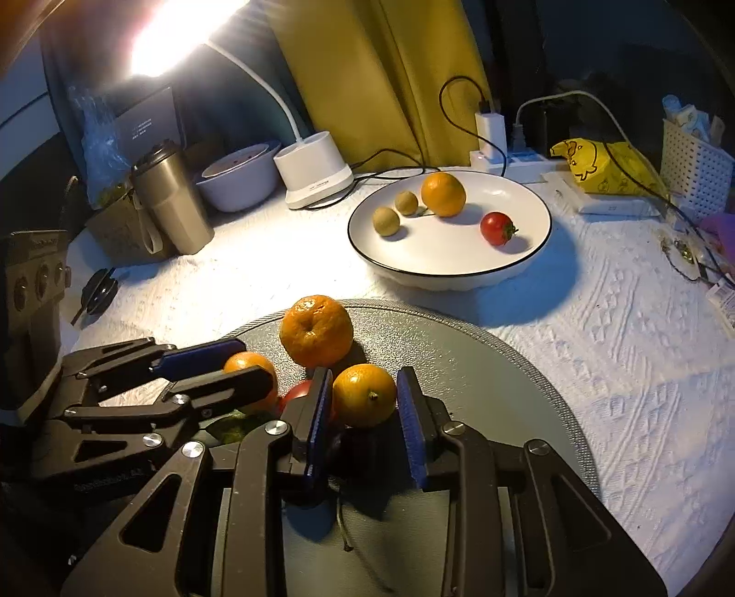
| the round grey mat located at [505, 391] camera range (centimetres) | 13.4 |
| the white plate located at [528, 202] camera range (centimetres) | 21.7 |
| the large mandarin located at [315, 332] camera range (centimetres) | 15.5 |
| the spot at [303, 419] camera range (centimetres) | 8.4 |
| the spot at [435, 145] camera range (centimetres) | 35.1 |
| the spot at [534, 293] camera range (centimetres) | 17.7 |
